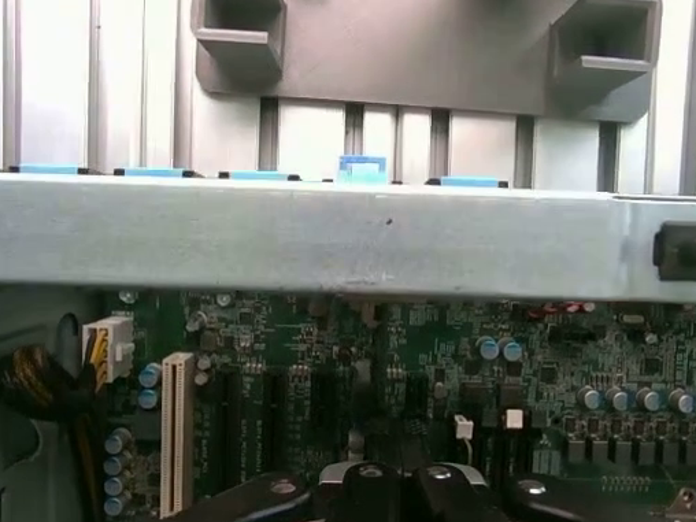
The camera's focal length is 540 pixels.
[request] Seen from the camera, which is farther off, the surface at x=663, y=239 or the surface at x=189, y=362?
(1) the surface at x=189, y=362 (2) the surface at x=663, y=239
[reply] 1
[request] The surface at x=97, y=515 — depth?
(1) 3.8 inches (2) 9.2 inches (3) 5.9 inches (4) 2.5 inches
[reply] 2
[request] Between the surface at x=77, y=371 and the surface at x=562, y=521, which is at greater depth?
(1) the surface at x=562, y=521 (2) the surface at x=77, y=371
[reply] 2
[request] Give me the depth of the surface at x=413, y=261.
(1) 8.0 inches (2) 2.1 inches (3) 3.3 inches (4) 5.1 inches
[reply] 3
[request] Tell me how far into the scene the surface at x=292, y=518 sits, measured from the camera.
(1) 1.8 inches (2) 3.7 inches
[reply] 2
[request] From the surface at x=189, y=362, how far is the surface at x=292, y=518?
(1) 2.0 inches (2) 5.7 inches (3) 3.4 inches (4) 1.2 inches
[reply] 2
